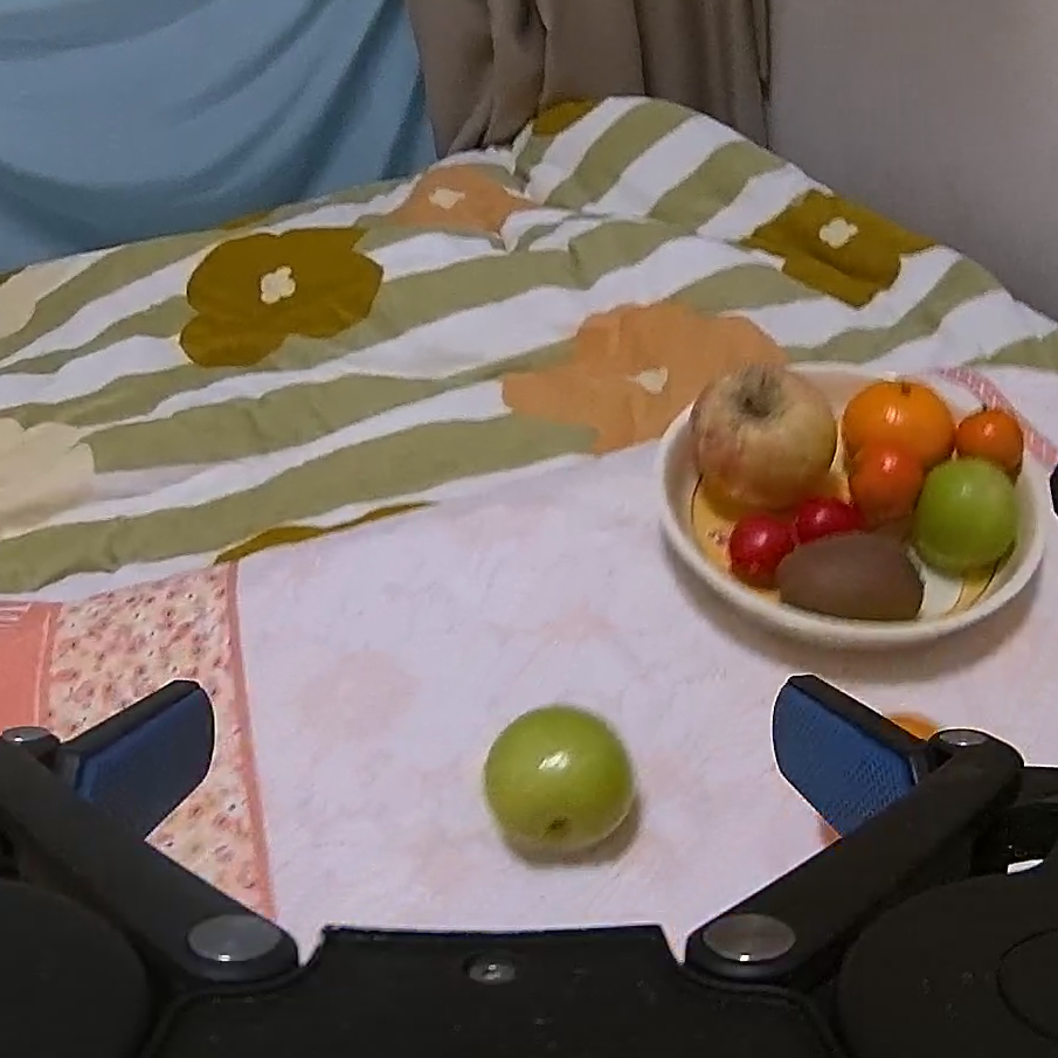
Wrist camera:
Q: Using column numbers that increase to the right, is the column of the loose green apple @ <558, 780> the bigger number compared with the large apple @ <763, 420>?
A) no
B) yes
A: A
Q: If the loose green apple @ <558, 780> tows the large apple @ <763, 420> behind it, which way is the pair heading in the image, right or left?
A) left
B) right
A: A
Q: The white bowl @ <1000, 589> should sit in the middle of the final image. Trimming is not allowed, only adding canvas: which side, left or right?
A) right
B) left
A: A
